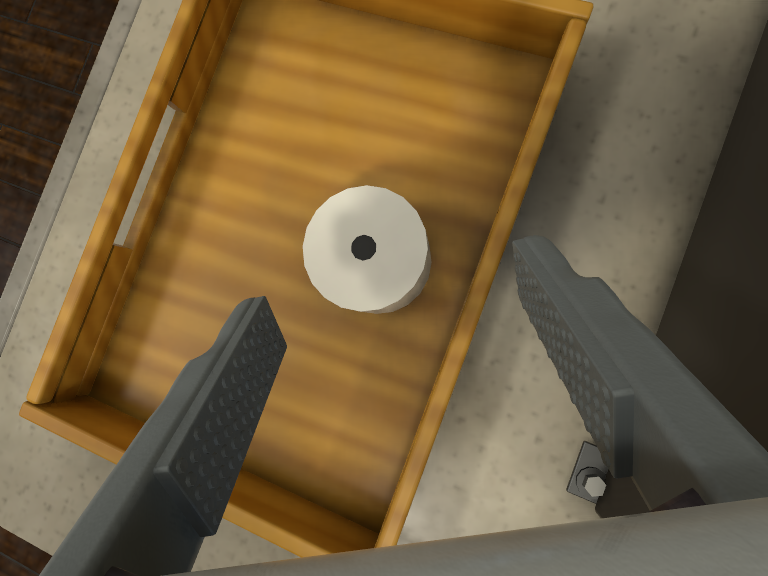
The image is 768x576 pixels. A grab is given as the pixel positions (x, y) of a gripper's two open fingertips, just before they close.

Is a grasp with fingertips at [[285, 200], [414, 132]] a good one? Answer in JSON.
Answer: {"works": false, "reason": "misses"}

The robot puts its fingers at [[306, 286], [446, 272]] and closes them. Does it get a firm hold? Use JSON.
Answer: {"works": true}

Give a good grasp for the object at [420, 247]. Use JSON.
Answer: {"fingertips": [[321, 309], [425, 202]]}

